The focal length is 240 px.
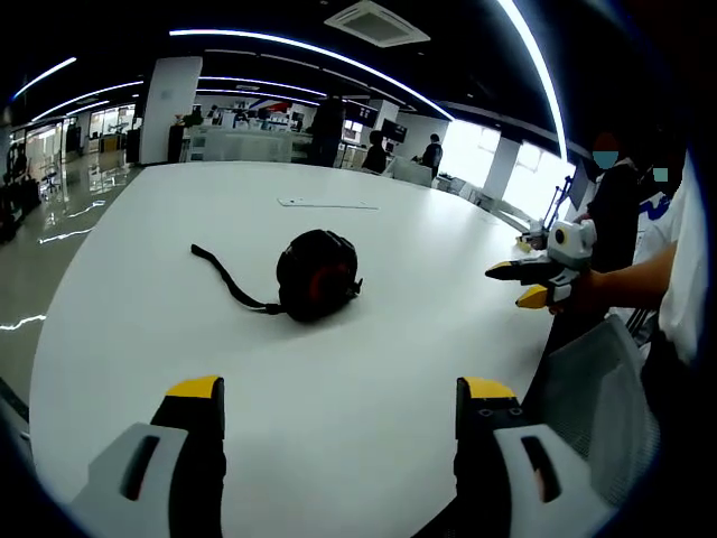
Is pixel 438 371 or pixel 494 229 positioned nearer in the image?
pixel 438 371

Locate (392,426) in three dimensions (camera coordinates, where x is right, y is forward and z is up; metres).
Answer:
(0.036, 0.167, -0.129)

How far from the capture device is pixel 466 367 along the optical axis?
24.2 cm

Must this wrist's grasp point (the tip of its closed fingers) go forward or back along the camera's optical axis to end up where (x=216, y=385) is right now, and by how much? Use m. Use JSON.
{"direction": "back", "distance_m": 0.031}

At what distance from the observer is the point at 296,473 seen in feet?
0.386

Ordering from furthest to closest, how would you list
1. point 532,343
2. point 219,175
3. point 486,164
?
point 486,164
point 219,175
point 532,343

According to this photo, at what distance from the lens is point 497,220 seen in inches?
57.94

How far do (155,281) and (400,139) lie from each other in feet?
15.028

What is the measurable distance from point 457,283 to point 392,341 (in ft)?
0.768

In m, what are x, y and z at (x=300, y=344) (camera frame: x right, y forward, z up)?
(-0.048, 0.220, -0.069)

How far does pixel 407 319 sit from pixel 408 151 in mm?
7349

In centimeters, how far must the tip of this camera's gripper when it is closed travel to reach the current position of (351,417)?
7.9

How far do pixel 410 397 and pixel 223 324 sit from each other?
0.645ft

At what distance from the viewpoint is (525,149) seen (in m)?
3.976

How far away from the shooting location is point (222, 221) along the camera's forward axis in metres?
0.383

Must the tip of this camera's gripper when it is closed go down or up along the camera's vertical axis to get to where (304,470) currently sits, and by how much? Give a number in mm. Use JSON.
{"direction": "down", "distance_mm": 80}

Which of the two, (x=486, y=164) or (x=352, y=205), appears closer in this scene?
(x=352, y=205)

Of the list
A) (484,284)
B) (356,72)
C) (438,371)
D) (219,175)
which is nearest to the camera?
(438,371)

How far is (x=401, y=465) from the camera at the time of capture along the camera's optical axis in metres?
0.137

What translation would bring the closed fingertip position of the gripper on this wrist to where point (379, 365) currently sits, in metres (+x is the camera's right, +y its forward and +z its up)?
(0.025, 0.105, -0.033)

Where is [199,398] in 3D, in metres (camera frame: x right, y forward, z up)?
(-0.062, 0.073, -0.051)

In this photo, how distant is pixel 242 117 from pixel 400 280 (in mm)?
5881

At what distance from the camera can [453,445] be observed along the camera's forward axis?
155 millimetres

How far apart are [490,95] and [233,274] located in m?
5.688

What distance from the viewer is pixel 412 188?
128.9 centimetres

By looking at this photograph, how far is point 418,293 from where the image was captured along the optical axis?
35.1cm

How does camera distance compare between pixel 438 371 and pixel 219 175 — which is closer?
pixel 438 371
